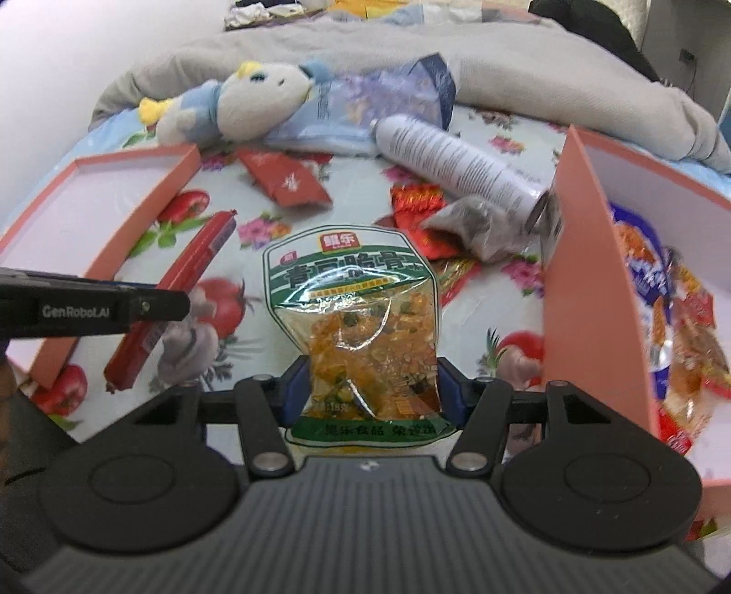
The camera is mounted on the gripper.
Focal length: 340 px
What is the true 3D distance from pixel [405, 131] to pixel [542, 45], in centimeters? around 56.9 cm
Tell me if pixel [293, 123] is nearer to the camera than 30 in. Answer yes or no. yes
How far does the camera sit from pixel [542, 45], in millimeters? around 570 mm
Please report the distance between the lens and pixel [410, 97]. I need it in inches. around 14.8 in
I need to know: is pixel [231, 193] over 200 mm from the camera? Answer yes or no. yes
